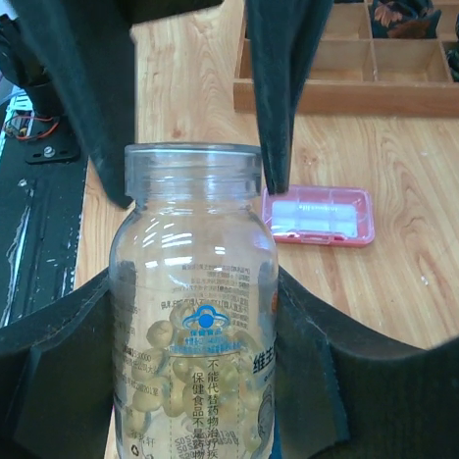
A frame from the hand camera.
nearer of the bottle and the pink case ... The bottle
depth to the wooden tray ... 465 millimetres
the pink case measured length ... 114 millimetres
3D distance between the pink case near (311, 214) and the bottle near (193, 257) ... 333 millimetres
